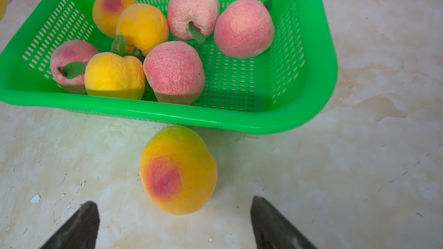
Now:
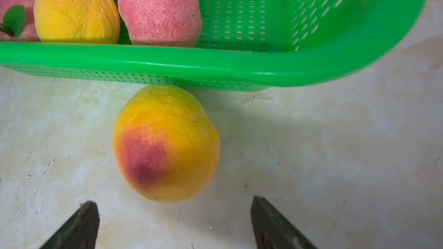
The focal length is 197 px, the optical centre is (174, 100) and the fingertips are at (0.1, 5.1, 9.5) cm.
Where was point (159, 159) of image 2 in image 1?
[175, 179]
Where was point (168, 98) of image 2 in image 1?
[181, 137]
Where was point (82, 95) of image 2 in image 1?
[109, 129]
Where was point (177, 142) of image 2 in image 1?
[187, 168]
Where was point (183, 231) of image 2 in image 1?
[189, 241]
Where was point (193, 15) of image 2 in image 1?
[199, 73]
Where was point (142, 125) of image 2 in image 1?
[163, 155]
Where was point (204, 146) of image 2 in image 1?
[205, 172]
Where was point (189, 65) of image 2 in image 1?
[195, 118]
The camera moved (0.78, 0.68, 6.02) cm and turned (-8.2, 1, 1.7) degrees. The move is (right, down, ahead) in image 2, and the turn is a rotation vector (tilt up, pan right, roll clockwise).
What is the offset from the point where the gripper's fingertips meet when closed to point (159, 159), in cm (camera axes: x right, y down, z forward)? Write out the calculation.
Same point in image 1: (175, 179)
Lens distortion: small, but non-square pixels can throw off triangulation
Depth by eye ≈ 11.5 cm
Right of the camera ≈ -0.9 cm
Down from the camera ≈ 3.2 cm
Offset = (right, down, depth) - fingertips = (-0.9, 3.2, 11.5) - (0.1, 5.1, 9.5) = (-1.0, -1.9, 2.0) cm
Between the fingers? no
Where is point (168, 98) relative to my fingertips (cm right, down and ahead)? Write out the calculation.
Same point in image 1: (181, 137)
Lens distortion: small
Corrected for the turn = (181, 137) rotated by (8.2, -1, -1.7) degrees = (178, 108)
Disparity in x = 178 - 168 = 10 px
Pixels from centre = 178 - 174 = 4 px
Depth = (focal length · move right - pixels from centre · move ahead) / disparity = (197 · 0.78 - 4 · 6.02) / 10 = (153.66 - 24.08) / 10 = 129.58 / 10 = 13.0 cm
Right of the camera = (x - centre x) · depth / focal length = (168 - 174) · 13.0 / 197 = -0.4 cm
Down from the camera = (y - centre y) · depth / focal length = (98 - 100) · 13.0 / 197 = -0.1 cm
Offset = (right, down, depth) - fingertips = (-0.4, -0.1, 13.0) - (0.1, 5.1, 9.5) = (-0.5, -5.2, 3.5) cm
Between the fingers? no
